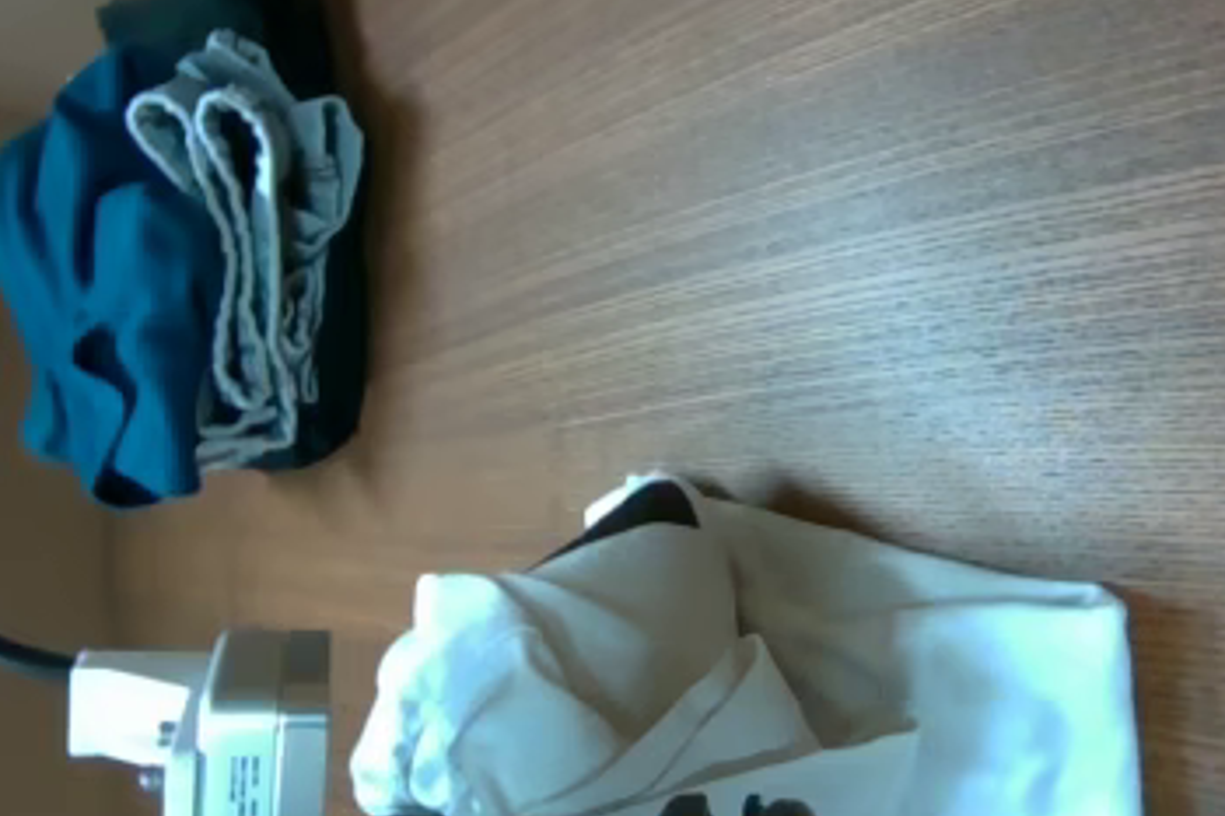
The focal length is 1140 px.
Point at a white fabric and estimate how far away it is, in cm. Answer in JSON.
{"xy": [225, 96], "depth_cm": 51.2}
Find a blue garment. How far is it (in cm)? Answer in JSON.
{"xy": [103, 253], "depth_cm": 52.2}
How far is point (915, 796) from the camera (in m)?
0.31
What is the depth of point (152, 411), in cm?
52.9
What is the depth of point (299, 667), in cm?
22.7
